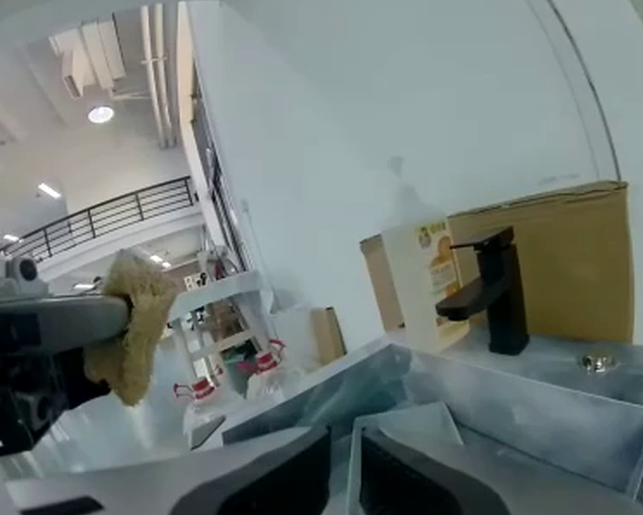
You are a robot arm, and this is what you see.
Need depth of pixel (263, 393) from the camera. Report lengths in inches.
About 32 inches
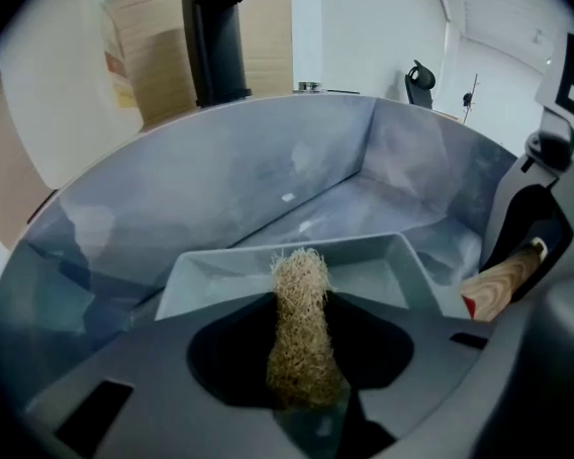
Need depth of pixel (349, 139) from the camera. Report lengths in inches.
About 7 inches
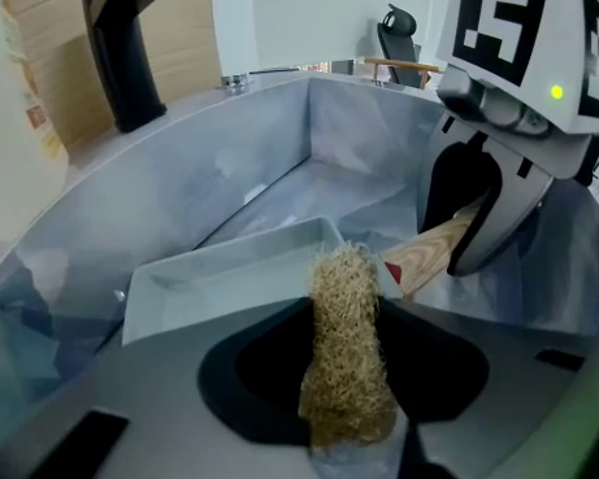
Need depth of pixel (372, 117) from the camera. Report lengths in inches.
About 8 inches
